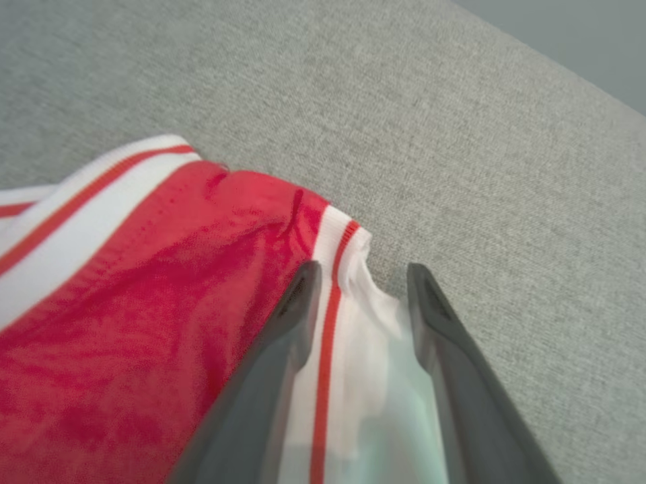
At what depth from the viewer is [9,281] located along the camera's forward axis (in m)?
0.086

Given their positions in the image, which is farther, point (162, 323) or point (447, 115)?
point (447, 115)

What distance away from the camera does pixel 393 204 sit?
0.376 ft

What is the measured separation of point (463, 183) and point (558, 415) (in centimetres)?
9.0

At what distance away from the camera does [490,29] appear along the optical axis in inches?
5.77

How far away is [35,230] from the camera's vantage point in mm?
89

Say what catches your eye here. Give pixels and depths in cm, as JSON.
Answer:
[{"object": "short sleeve", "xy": [357, 349], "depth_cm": 10.3}]

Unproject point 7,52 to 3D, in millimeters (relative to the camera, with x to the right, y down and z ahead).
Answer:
(-101, -61, 106)

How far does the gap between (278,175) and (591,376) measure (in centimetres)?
13.6

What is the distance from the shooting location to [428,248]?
11.3 centimetres

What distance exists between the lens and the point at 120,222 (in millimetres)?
93

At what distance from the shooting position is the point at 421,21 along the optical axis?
0.139 meters

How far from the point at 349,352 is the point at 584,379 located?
91 mm

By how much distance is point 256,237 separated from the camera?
10.2cm

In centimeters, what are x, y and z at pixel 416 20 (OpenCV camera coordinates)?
(4.1, -9.7, 13.8)
